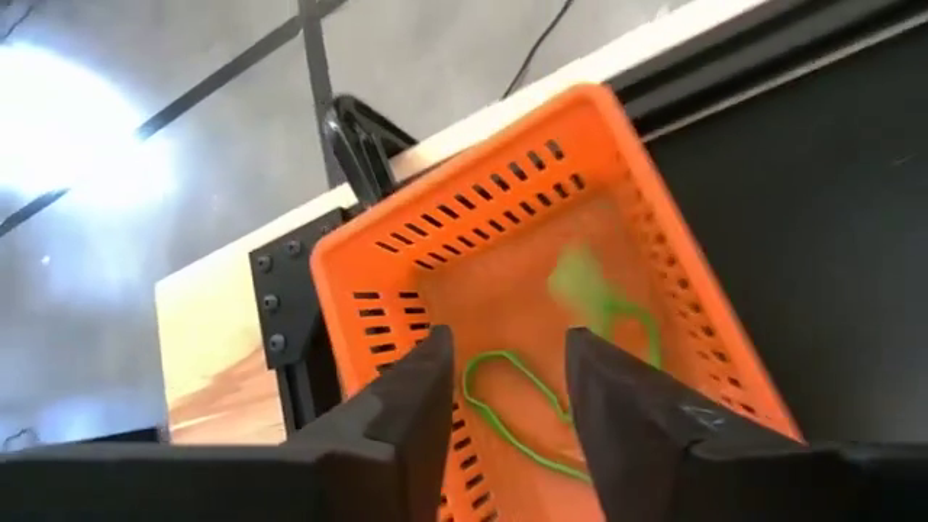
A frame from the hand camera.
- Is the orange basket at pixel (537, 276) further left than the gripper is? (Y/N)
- N
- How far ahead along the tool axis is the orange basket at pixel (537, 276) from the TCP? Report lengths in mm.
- Approx. 87 mm.
